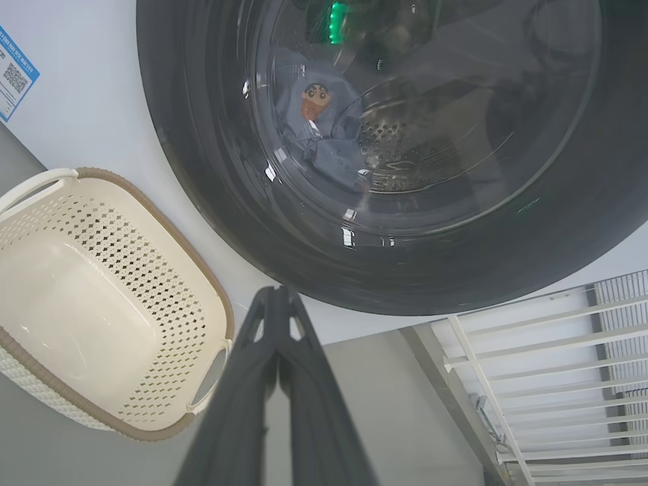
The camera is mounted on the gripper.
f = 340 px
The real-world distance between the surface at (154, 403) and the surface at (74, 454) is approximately 3.7 in.
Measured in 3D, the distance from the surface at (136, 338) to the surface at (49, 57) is 14.2 in.
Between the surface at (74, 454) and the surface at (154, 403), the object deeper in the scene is the surface at (154, 403).
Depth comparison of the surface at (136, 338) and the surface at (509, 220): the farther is the surface at (136, 338).
